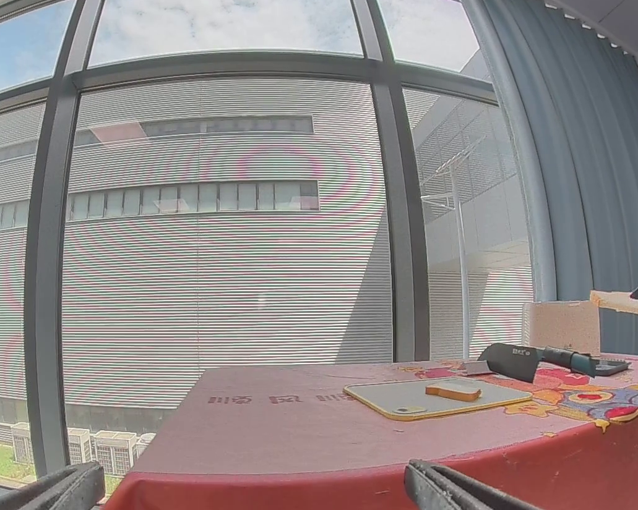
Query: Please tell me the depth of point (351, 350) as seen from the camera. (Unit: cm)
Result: 123.6 centimetres
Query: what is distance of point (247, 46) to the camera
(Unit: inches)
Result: 54.4 inches
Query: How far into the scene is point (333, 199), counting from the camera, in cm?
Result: 132.7 centimetres
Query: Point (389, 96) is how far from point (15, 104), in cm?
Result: 173.5 centimetres
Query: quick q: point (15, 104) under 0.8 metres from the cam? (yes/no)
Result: no
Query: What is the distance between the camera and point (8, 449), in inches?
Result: 32.5 inches
